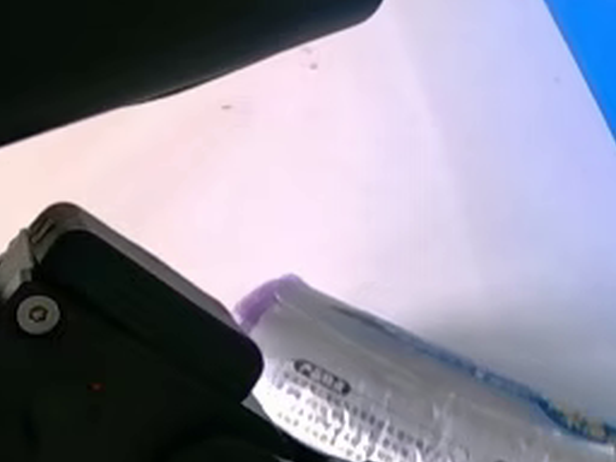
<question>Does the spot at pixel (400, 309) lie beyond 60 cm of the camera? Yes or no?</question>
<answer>no</answer>
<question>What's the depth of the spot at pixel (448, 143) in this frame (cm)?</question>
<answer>31.4 cm</answer>
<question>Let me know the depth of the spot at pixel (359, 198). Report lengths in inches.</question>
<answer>11.9 in</answer>
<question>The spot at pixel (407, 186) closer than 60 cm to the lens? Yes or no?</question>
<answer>yes</answer>
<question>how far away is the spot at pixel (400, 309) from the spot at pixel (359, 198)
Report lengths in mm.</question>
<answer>44 mm</answer>
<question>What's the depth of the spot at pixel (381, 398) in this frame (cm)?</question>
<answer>20.5 cm</answer>
